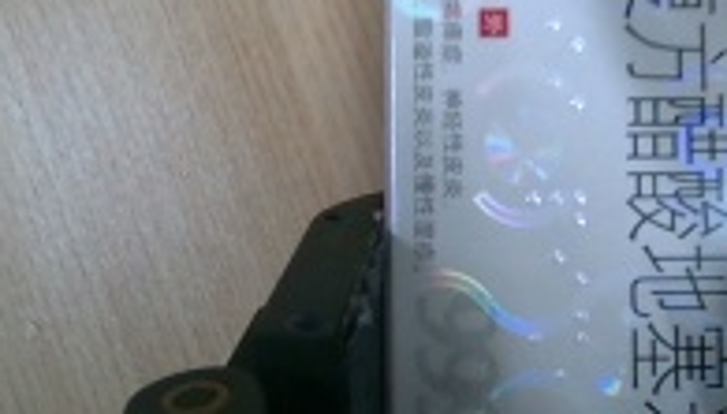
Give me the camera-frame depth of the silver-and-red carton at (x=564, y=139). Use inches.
3.2 in.
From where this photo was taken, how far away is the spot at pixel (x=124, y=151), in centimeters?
12.3 cm.
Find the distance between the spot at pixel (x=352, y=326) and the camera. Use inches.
3.0 in.
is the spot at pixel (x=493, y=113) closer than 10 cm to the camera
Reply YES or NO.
YES.
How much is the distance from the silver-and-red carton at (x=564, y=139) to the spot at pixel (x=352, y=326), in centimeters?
2.9 cm.
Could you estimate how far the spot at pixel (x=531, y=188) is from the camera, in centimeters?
8.3 cm.
